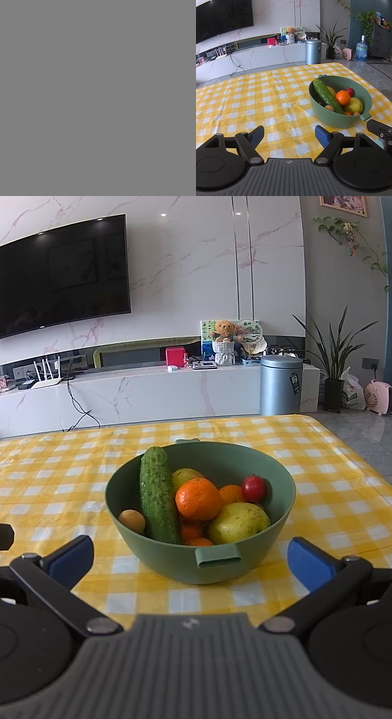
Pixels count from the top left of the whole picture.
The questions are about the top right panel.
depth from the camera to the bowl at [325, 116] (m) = 0.27
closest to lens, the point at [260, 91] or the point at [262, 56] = point at [260, 91]
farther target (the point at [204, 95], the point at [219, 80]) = point at [219, 80]
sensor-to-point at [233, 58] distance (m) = 1.48
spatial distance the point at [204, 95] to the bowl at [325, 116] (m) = 0.58
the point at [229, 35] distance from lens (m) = 1.43
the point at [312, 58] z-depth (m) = 1.64
